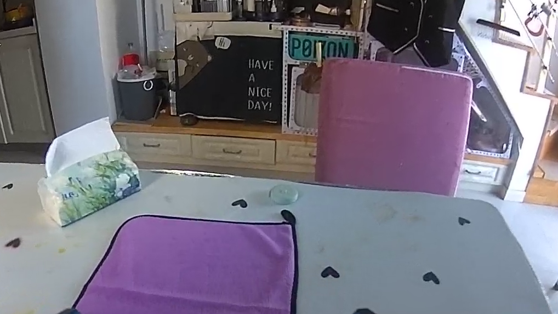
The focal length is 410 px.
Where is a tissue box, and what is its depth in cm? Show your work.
Position in the image: (94, 183)
Edge pixels: (78, 162), (100, 208)
Size in the image = √((100 − 78)² + (208 − 162)²) = 51 px
Actual size ≈ 9.0 cm
Distance = focal length × actual size / size in the image = 410 × 9.0 / 51 = 72.4 cm
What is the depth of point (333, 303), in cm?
51.5
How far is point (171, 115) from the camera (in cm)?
241.7
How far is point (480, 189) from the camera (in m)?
2.086
